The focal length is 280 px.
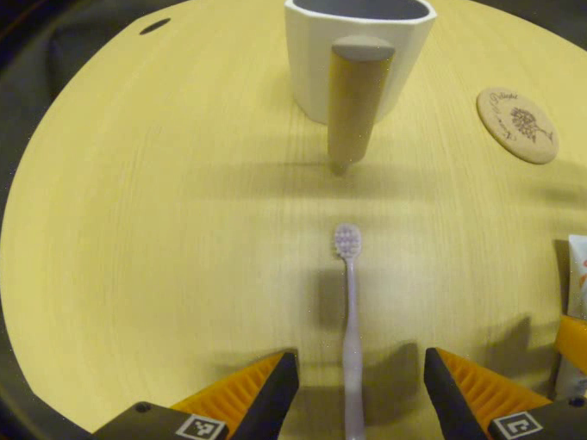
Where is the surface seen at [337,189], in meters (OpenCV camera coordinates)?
(0.026, -0.021, 0.166)

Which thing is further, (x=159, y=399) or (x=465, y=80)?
(x=465, y=80)

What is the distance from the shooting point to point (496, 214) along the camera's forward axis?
0.494ft

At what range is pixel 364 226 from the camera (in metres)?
0.158

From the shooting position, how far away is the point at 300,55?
0.417 ft

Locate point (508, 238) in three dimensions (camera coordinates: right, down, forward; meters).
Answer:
(0.144, 0.012, 0.144)

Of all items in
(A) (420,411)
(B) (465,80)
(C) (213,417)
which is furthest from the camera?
(B) (465,80)

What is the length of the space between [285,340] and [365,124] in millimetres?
135

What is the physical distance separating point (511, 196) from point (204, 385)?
25.7cm

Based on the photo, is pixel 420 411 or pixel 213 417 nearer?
pixel 213 417

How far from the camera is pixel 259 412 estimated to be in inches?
3.26

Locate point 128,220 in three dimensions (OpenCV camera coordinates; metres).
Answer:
(-0.123, -0.003, 0.177)

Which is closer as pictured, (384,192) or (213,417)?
(213,417)

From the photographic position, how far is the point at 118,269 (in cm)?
16.7

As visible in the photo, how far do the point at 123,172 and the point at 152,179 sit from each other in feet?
0.121

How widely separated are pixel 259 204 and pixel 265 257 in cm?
3.6

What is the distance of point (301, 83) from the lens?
6.03 inches

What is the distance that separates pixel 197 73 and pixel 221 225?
176 mm

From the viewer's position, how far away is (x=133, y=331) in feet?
0.503

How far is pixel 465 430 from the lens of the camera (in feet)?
0.173

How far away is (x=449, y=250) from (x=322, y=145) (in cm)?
11.2

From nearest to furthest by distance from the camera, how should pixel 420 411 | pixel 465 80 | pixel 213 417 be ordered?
pixel 213 417, pixel 420 411, pixel 465 80

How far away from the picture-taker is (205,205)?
172 millimetres
